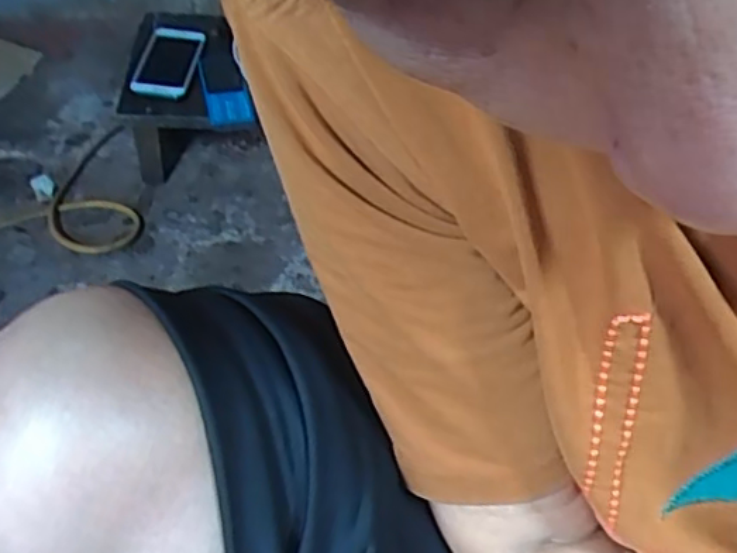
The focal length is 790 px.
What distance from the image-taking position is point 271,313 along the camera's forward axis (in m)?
0.31

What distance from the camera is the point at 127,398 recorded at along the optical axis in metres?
0.24

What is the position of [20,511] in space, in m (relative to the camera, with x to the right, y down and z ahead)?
(-0.102, 0.069, 0.231)

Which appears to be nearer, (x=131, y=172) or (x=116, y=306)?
(x=116, y=306)

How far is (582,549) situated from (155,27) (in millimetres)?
898

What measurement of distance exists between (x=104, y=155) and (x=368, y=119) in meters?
0.88

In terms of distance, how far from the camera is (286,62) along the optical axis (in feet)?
0.72

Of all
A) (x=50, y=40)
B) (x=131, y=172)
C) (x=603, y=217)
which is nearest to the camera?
(x=603, y=217)

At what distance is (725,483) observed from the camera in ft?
0.94

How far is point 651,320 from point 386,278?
0.264 ft

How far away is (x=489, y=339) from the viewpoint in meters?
0.26

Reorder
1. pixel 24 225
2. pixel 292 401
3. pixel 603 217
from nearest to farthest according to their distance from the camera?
pixel 603 217 < pixel 292 401 < pixel 24 225

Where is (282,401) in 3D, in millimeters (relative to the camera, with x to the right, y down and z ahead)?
(-30, 44, 279)

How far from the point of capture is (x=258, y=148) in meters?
1.06

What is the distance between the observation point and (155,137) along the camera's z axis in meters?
0.93

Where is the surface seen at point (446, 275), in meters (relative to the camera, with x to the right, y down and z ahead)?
(0.024, 0.000, 0.242)

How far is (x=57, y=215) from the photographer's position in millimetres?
920

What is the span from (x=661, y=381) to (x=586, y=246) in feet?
0.17

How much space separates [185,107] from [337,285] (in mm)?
691

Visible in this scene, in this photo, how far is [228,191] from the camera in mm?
984

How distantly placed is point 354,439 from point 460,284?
7.9 centimetres

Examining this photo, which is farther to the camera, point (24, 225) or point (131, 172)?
point (131, 172)
